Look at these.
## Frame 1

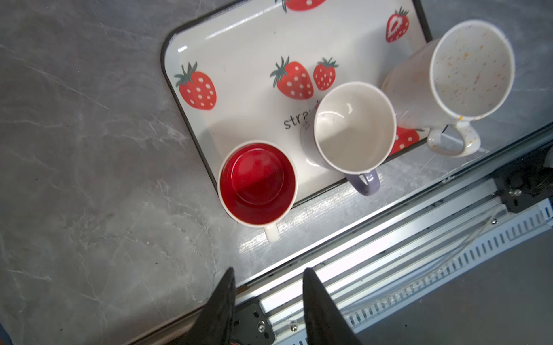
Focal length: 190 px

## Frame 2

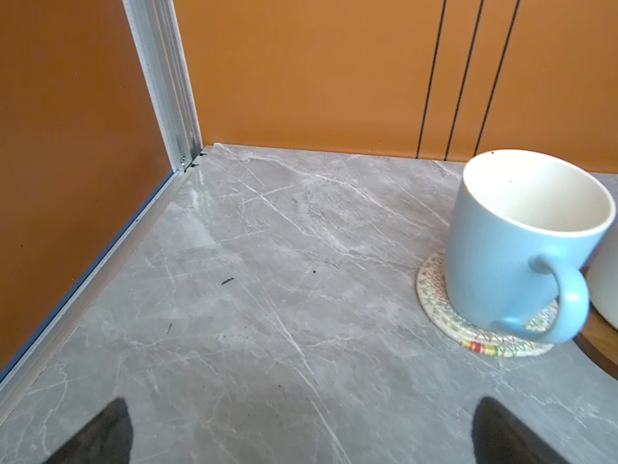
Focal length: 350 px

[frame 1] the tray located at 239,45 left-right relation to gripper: left
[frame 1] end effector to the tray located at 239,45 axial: 9.9 inches
